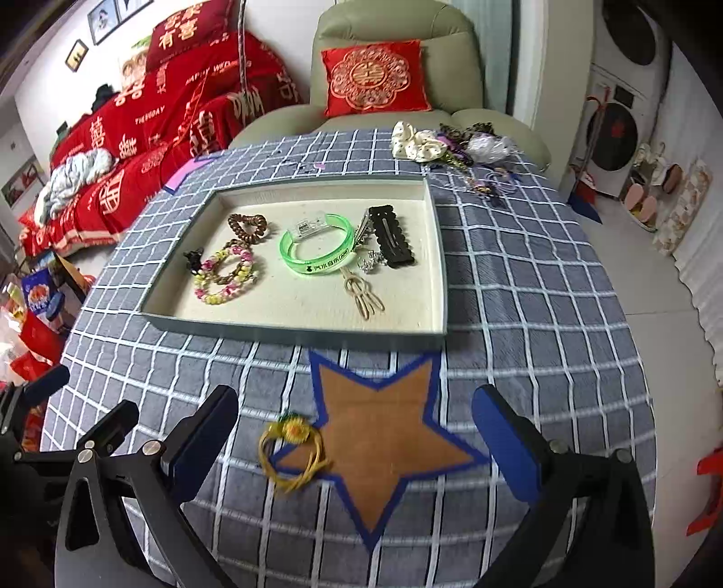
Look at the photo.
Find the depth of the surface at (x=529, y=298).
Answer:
About 23.0 centimetres
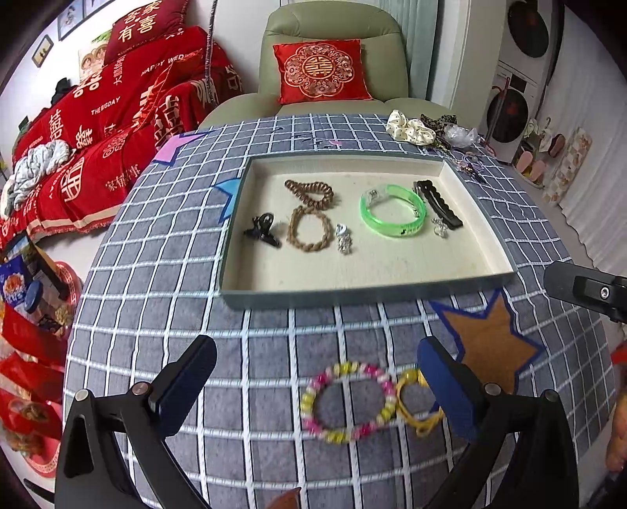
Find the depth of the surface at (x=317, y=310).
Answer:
About 20.5 centimetres
